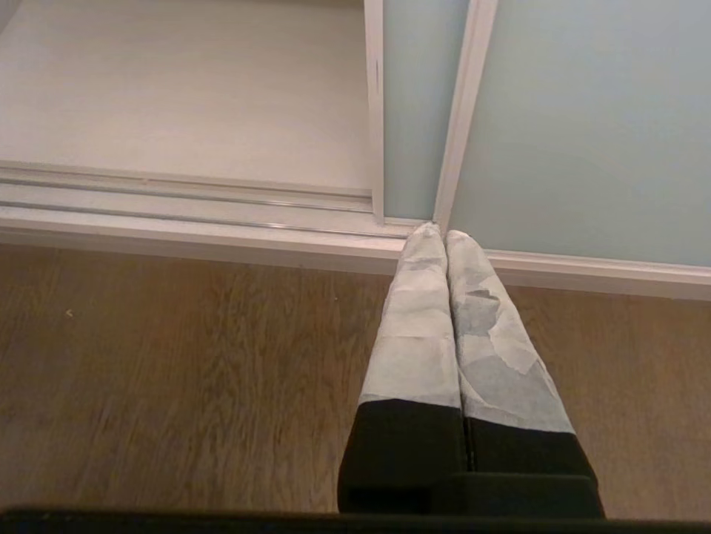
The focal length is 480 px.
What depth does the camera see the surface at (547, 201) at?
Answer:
61.1 centimetres
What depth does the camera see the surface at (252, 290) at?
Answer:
74.5 centimetres
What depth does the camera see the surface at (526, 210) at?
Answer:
63.8 centimetres
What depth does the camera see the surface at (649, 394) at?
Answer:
65.5 centimetres
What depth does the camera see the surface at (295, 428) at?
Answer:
65.4 centimetres
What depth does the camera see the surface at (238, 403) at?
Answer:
67.4 centimetres
